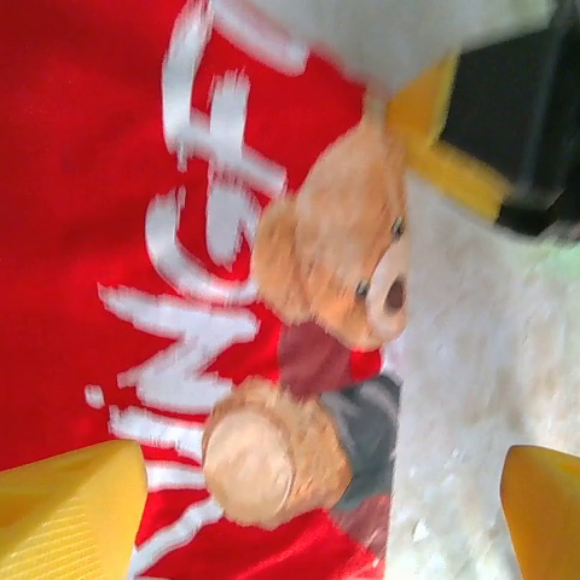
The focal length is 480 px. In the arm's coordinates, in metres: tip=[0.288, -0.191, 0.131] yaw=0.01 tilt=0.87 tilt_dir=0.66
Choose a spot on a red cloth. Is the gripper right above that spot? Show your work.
Red cloth: at (57, 160)
Spot straight below the gripper: (130, 396)
Error right in the picture: about -0.023 m
Error up in the picture: about 0.079 m
Picture right, in the arm's axes = (cos(yaw), sin(yaw)) = (cos(0.01), sin(0.01)) = (1.000, 0.010)
Picture up, in the arm's axes = (-sin(yaw), cos(yaw)) = (-0.010, 1.000)
Move = error right * picture right + error up * picture up = -0.023 * (1.000, 0.010) + 0.079 * (-0.010, 1.000) = (-0.024, 0.079) m
Target = tip + move = (0.288, -0.191) + (-0.024, 0.079) = (0.264, -0.112) m
Distance to move = sqrt((-0.024)^2 + 0.079^2) = 0.083 m
Lined up (within 0.02 m)? 0.083 >= 0.02, so no
